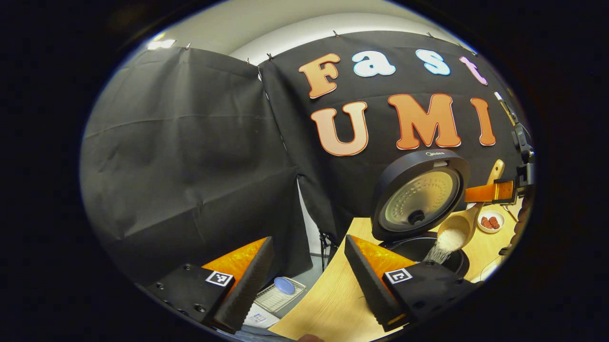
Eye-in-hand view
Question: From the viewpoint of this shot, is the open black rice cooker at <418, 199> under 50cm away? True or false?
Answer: True

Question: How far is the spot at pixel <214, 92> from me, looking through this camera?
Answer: 59cm

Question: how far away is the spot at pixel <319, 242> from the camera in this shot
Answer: 120cm

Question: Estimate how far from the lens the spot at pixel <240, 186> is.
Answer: 64cm

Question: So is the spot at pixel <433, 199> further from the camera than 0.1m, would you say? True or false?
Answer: True

